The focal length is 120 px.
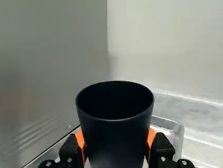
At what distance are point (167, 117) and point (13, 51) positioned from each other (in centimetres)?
37.9

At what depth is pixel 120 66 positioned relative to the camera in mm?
435

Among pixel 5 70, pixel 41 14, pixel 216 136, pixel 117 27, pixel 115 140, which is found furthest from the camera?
pixel 117 27

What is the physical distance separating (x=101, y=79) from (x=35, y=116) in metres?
0.195

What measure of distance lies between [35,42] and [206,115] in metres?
0.404

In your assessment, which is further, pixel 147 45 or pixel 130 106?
pixel 147 45

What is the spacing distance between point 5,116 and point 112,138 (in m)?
0.164

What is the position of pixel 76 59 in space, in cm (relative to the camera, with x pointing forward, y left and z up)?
(27.2, 7.2, 5.0)

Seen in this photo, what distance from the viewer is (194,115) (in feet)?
1.056

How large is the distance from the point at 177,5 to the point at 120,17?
5.96 inches

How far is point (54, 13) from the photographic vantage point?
0.219 m

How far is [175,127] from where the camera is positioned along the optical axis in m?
0.315

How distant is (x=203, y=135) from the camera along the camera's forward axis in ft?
1.016

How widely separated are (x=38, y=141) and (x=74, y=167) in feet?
0.489

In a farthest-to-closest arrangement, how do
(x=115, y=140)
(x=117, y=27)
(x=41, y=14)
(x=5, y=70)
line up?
(x=117, y=27), (x=41, y=14), (x=5, y=70), (x=115, y=140)

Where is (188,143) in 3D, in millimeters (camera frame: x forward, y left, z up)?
(283, -193, -148)

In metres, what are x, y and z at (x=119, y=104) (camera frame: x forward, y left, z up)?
(0.176, -0.011, -0.030)

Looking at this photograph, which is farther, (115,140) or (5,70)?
(5,70)

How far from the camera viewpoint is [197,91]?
0.332 metres

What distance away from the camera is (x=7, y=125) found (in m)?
0.172

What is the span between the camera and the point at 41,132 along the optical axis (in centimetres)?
21.9

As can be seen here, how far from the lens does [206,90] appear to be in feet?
1.056

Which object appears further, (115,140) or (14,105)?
(14,105)
